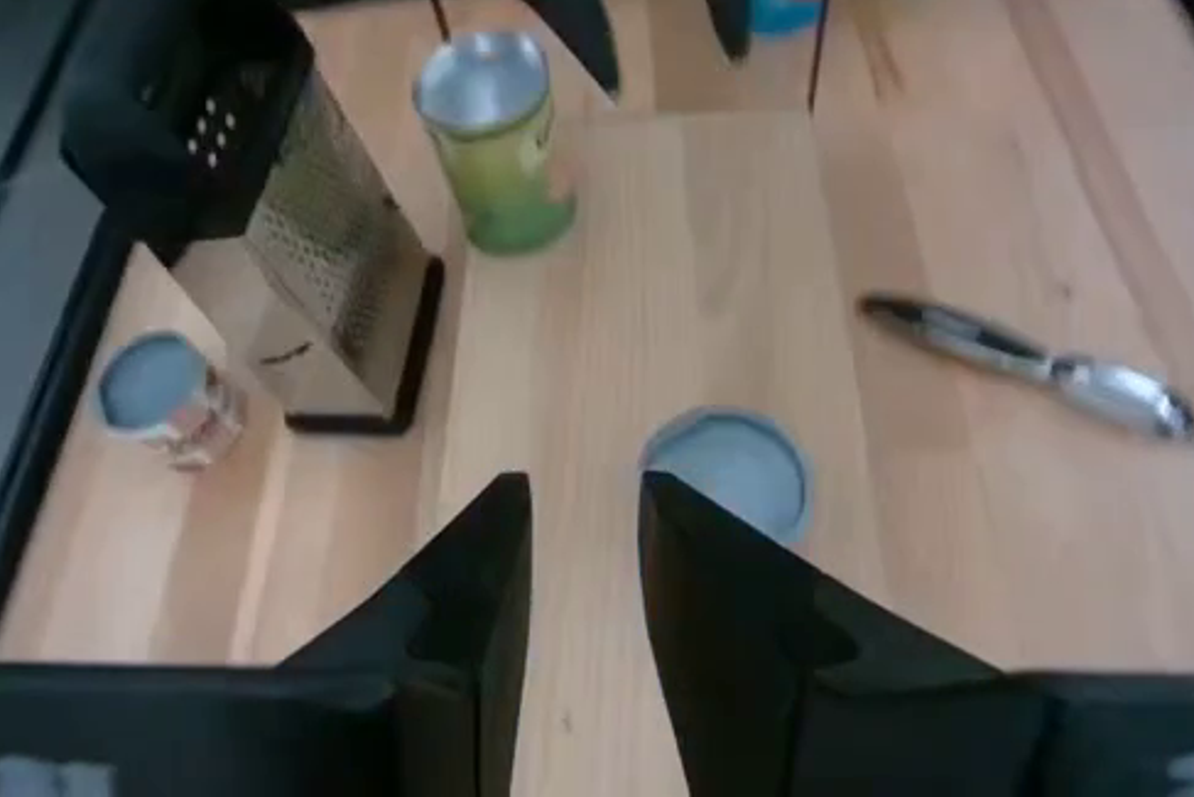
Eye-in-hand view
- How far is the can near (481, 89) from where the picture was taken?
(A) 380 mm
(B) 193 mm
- A
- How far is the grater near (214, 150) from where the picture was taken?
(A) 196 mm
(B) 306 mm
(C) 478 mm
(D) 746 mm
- B
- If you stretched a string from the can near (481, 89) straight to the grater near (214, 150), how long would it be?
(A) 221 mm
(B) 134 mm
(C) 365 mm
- B
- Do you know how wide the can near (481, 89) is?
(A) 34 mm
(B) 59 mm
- B
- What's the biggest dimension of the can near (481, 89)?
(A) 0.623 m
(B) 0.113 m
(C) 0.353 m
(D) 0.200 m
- B
